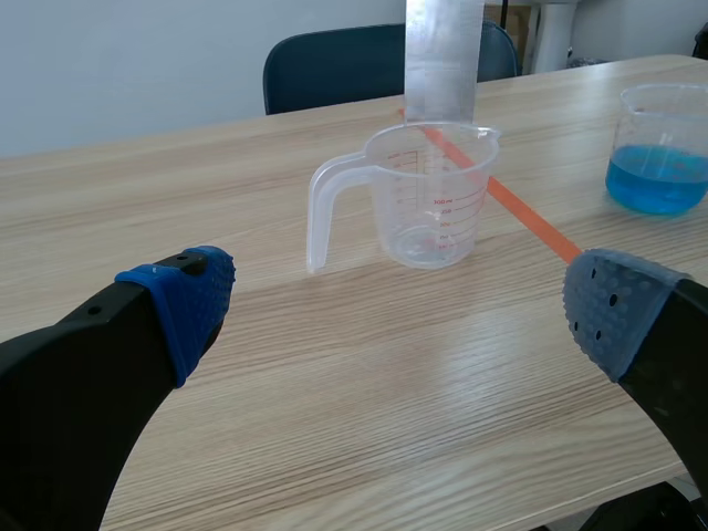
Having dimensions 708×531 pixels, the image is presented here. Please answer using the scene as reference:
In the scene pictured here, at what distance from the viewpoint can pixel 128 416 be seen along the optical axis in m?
0.080

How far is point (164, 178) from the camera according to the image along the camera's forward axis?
49.4 centimetres

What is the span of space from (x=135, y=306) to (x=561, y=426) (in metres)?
0.222

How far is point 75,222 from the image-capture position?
42.8 centimetres

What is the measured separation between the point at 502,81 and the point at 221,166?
19.09 inches

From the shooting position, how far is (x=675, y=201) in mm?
359

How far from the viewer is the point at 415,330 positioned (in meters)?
0.288

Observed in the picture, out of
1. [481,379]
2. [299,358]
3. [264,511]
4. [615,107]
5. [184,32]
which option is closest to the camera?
[264,511]

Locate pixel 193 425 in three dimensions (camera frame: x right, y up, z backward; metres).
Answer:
(-0.092, -0.085, -0.241)

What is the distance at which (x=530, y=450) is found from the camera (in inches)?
8.59

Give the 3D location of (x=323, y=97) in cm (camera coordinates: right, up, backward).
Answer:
(-5.7, 29.2, -72.2)

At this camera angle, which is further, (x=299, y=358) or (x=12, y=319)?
(x=12, y=319)

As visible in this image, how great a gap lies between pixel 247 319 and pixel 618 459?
9.22 inches

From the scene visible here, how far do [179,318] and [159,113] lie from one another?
3.790ft

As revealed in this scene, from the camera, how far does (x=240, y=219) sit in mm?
412

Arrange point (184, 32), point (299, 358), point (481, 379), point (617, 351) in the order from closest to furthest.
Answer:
point (617, 351)
point (481, 379)
point (299, 358)
point (184, 32)

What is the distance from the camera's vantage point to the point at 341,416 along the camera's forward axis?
0.788 ft

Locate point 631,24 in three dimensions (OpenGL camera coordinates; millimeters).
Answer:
(1294, 1180, -2040)

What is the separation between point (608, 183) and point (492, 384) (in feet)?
0.830

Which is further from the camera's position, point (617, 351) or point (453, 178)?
point (453, 178)

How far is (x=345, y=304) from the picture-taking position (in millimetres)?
311

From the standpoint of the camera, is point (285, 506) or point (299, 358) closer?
point (285, 506)

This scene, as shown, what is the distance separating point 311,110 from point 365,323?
0.460 metres
